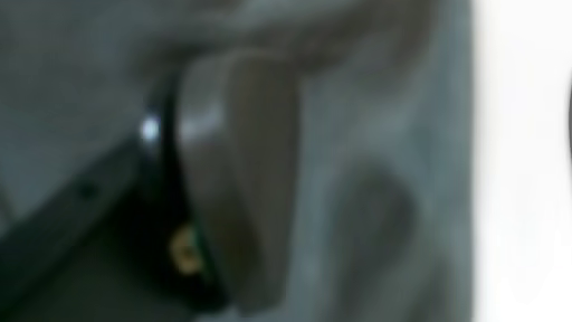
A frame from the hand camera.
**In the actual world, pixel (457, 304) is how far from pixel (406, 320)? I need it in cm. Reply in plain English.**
The 3D distance between pixel (457, 304) and pixel (406, 320) comes to 1.4 cm.

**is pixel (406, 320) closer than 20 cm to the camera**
Yep

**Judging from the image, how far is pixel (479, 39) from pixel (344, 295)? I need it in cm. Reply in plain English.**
The estimated distance from pixel (344, 295) to pixel (479, 39) is 7.0 cm.

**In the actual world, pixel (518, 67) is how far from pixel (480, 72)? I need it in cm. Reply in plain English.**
Measured in 3D, the distance from pixel (518, 67) to pixel (480, 72) is 1.1 cm.

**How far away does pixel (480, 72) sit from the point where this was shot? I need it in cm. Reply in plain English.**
The photo places pixel (480, 72) at a depth of 14.8 cm.

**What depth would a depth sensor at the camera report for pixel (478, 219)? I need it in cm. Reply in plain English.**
From the viewpoint of this photo, pixel (478, 219) is 15.1 cm away.

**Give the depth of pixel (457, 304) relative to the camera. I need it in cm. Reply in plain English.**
Pixel (457, 304) lies at roughly 14.6 cm from the camera.

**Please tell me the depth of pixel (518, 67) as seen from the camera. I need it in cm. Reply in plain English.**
Pixel (518, 67) has a depth from the camera of 14.9 cm.

